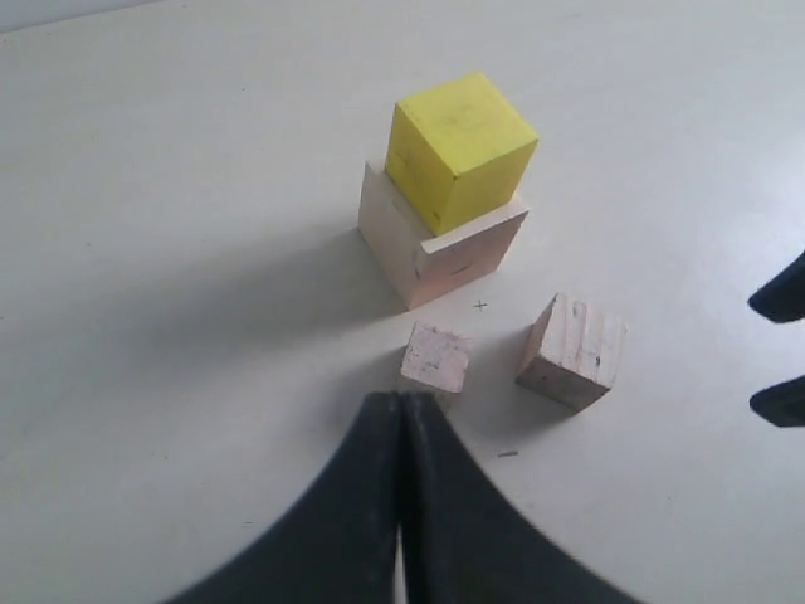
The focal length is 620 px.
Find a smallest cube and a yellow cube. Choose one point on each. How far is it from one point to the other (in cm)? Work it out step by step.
Smallest cube: pixel (437, 355), depth ≈ 38.3 cm
Yellow cube: pixel (462, 147), depth ≈ 33.8 cm
Gap across the image ≈ 12.0 cm
Depth gap = 38.3 - 33.8 = 4.5 cm
Total distance = sqrt(gap across the image^2 + depth gap^2) = sqrt(12.0^2 + 4.5^2) = 12.8 cm
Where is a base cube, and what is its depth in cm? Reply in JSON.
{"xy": [423, 264], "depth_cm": 38.4}
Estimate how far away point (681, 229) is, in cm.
51.0
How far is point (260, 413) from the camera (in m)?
0.393
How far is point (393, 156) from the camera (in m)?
0.380
